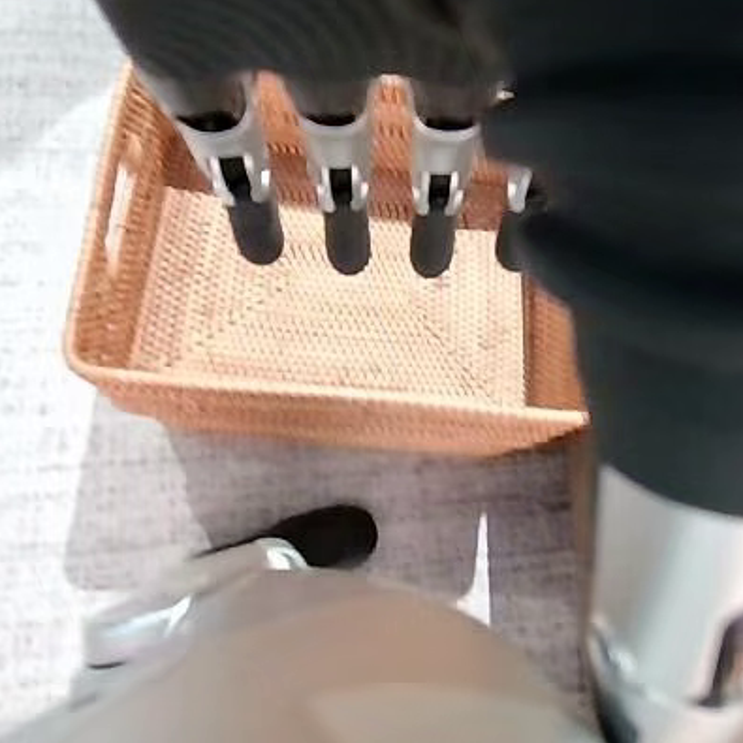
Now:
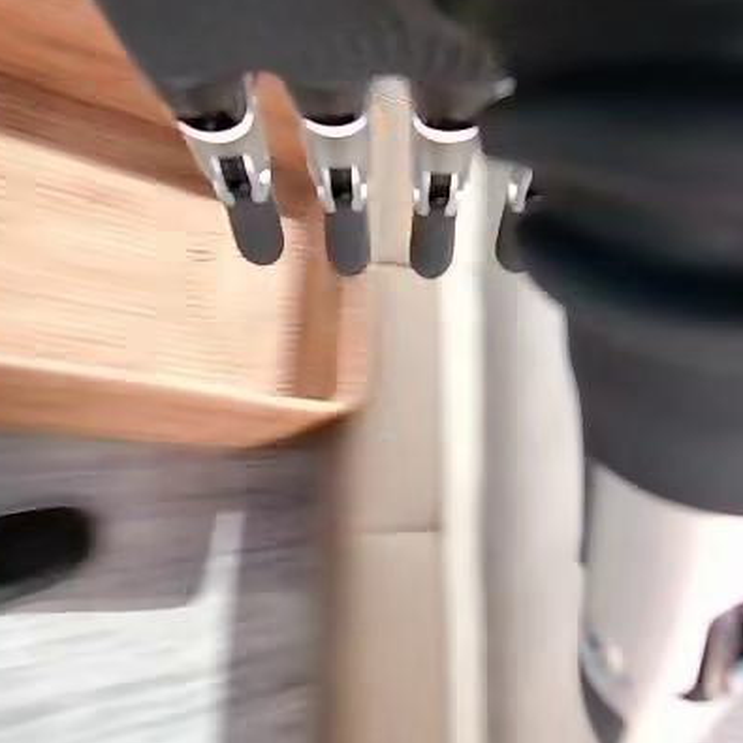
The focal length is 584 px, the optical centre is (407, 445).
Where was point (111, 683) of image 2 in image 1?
hidden
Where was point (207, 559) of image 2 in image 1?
[474, 559]
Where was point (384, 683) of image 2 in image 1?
hidden
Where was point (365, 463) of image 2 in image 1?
hidden
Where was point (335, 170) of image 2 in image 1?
on the gripper
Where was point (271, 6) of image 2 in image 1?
on the gripper
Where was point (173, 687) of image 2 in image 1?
hidden
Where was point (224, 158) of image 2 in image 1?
on the gripper
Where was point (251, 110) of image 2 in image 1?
on the gripper
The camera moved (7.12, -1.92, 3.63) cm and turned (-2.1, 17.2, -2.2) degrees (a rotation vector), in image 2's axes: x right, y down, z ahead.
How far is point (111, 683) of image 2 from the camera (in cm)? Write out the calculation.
In image 1: hidden, so can't triangulate
Estimated depth ≈ 54.6 cm
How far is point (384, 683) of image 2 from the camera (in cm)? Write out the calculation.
In image 1: hidden, so can't triangulate
Estimated depth ≈ 39.0 cm
